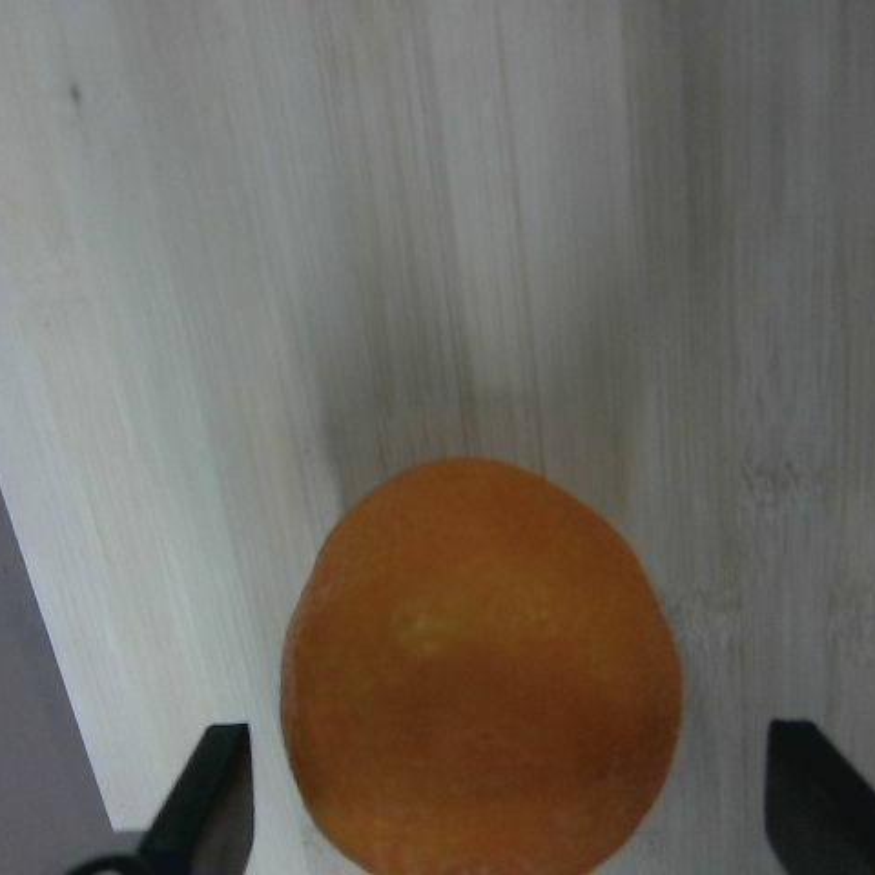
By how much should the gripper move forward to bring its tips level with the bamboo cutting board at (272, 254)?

2.7 cm

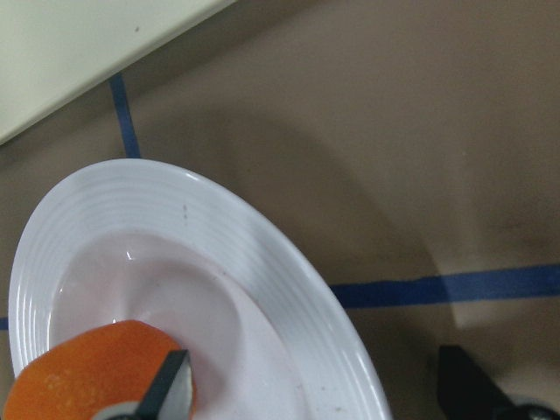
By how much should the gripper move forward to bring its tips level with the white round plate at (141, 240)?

2.4 cm

